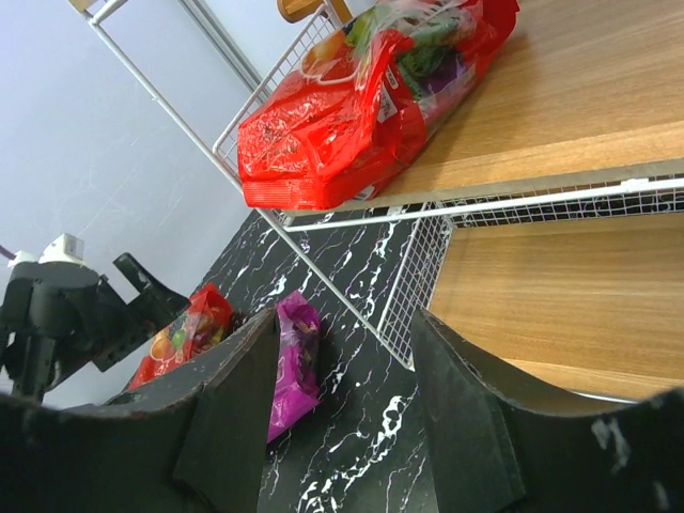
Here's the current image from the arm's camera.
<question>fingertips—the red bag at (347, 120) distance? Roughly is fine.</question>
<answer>116 mm</answer>
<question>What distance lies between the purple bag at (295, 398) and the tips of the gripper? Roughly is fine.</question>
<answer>327 mm</answer>
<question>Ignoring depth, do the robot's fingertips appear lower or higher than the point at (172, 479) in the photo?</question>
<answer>higher</answer>
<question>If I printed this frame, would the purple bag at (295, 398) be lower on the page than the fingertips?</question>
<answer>yes</answer>
